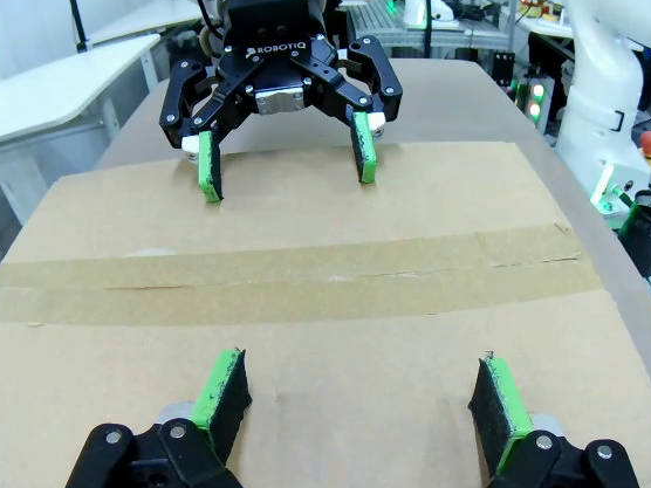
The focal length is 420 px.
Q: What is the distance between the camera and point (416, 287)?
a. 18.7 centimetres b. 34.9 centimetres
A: a
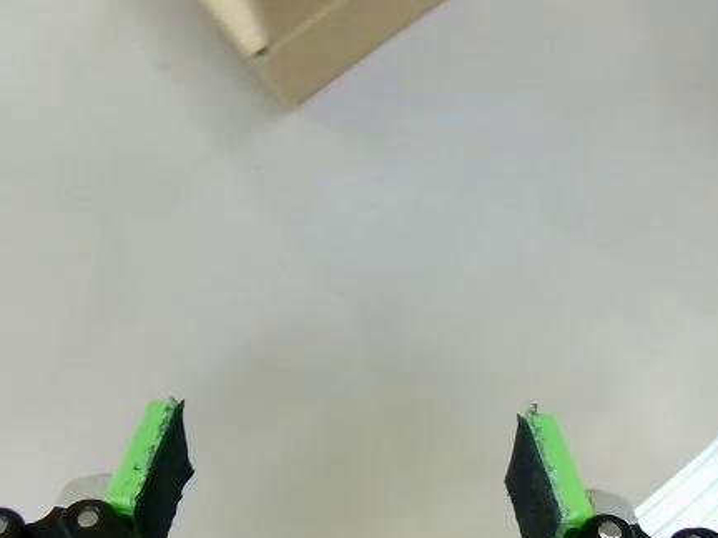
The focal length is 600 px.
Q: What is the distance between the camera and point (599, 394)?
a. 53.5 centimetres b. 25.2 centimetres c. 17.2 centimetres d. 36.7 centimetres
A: d
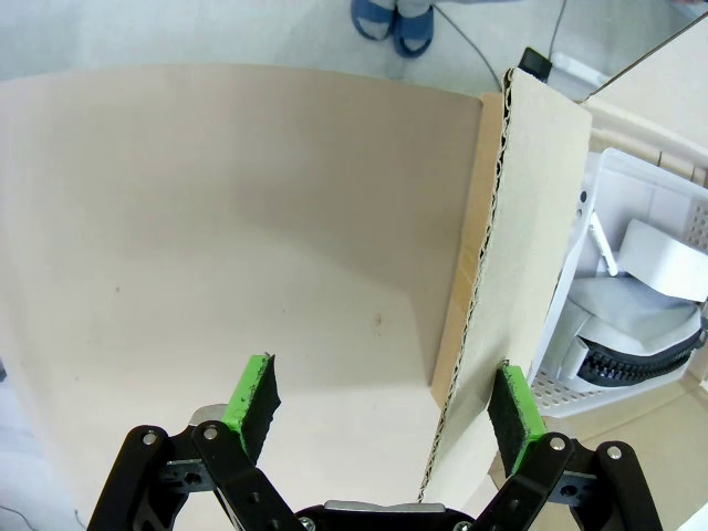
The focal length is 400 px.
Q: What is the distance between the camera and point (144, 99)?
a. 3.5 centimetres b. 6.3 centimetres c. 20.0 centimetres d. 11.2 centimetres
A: c
